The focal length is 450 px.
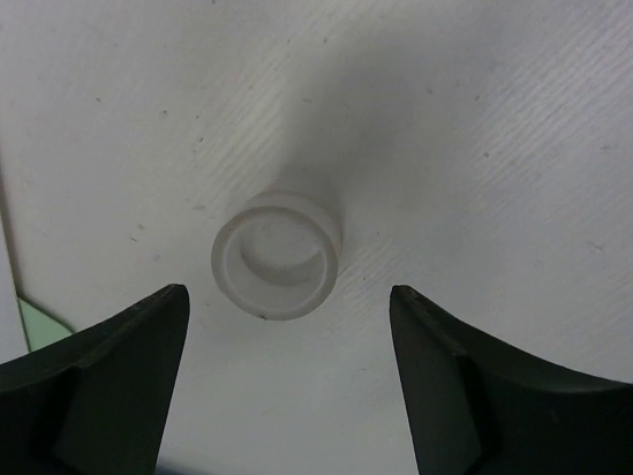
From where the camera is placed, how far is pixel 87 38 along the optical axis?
0.169 meters

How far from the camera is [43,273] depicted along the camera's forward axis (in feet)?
0.705

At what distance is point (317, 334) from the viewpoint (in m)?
0.206

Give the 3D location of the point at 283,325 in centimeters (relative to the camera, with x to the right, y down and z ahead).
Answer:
(-1.5, 4.1, 20.7)

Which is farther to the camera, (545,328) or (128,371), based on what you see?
(545,328)

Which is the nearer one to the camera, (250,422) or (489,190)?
(489,190)

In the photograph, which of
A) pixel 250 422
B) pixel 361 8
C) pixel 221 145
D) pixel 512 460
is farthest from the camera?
pixel 250 422

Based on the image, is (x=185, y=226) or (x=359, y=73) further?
(x=185, y=226)

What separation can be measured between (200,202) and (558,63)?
5.56 inches

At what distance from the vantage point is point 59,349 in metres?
0.089

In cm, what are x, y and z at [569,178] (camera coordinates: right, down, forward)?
(9.1, -2.1, 16.5)

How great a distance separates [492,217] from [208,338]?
139 millimetres

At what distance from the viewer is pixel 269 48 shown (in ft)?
0.530

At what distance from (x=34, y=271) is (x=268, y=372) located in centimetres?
12.5

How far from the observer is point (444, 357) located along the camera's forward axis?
0.313 feet

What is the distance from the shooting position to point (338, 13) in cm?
15.4

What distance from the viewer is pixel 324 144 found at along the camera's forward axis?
172 mm

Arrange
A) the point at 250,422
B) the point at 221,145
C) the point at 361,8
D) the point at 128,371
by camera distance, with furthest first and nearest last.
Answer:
the point at 250,422 > the point at 221,145 > the point at 361,8 > the point at 128,371

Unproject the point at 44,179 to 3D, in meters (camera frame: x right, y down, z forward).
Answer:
(-0.120, -0.026, 0.195)

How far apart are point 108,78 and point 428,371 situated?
0.157m

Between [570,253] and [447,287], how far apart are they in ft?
0.157

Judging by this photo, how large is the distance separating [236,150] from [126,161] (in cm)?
4.9

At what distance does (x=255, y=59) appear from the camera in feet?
0.537
